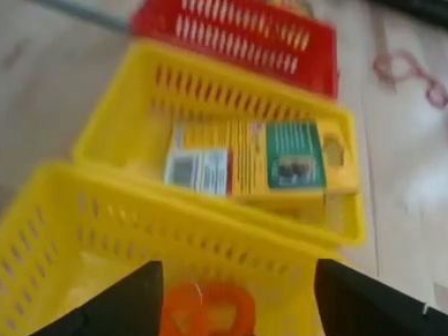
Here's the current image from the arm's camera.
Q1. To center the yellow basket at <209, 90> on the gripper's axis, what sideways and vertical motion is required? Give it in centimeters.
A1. Adjust 1.1 centimetres to the left and 4.6 centimetres up.

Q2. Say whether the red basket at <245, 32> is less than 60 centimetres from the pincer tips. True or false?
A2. True.

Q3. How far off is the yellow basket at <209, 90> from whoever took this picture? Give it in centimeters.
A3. Depth: 25.4 centimetres.

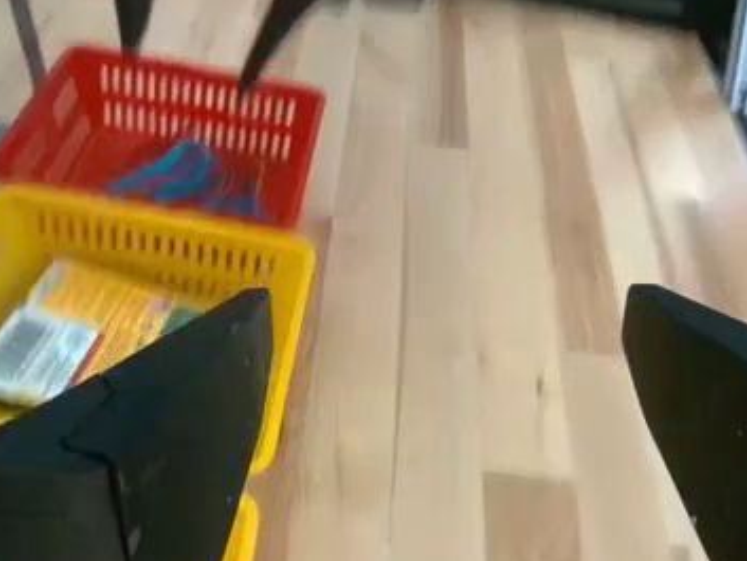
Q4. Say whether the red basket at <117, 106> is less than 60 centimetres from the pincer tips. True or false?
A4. True.

